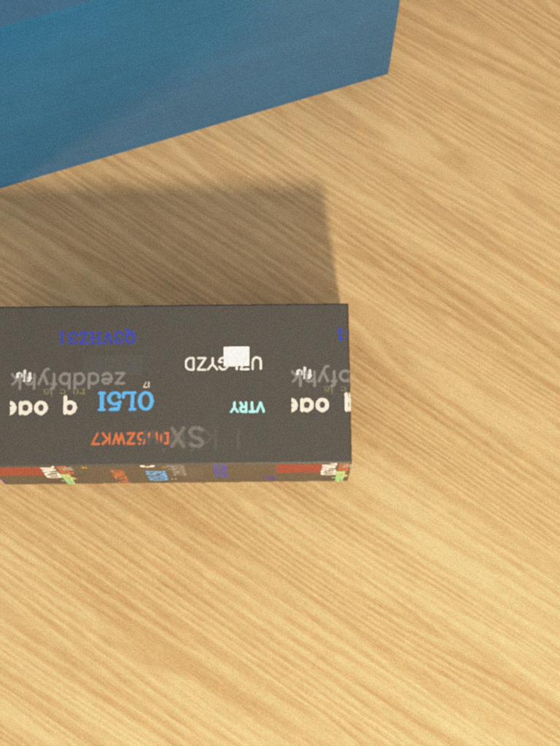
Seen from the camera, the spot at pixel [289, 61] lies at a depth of 801 mm.
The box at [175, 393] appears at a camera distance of 763 mm.
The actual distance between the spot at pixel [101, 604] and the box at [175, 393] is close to 113 mm.
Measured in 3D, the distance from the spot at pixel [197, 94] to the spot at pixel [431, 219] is 137 mm.
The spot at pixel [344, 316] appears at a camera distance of 772 mm.
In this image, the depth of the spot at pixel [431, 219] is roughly 836 mm.
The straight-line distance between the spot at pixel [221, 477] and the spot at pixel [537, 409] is 163 mm.
